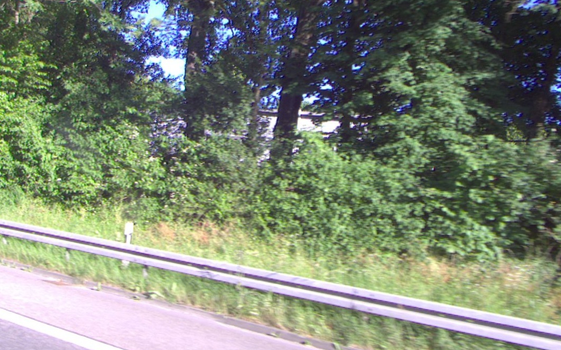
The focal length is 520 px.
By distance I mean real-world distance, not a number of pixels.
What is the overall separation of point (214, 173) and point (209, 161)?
46 cm

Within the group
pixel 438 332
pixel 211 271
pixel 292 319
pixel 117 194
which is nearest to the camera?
pixel 438 332

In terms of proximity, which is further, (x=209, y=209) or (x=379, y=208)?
(x=209, y=209)

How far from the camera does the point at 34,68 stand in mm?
15915

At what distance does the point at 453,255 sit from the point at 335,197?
263cm

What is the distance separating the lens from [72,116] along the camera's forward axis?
15.3m

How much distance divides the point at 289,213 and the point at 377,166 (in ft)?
7.26

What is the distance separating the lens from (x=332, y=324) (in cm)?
778

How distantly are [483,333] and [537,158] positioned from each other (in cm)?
450

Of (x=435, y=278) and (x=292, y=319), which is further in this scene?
(x=435, y=278)

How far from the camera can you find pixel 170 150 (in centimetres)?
1434

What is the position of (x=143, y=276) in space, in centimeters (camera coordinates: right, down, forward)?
(-245, 175, 905)

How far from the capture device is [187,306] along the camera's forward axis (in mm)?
8292

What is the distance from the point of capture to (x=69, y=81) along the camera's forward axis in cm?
1605

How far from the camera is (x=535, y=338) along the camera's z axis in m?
6.78

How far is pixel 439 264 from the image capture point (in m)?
11.0

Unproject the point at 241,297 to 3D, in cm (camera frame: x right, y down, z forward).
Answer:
(-62, 186, 812)

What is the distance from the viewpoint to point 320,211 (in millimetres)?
11918

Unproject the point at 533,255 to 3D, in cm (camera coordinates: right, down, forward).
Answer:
(476, 151, 1085)

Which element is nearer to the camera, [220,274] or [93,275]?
[220,274]

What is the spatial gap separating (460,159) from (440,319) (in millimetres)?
5506

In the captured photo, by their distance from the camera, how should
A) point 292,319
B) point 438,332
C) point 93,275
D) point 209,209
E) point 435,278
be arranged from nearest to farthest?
point 438,332
point 292,319
point 93,275
point 435,278
point 209,209

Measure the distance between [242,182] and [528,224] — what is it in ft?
19.5
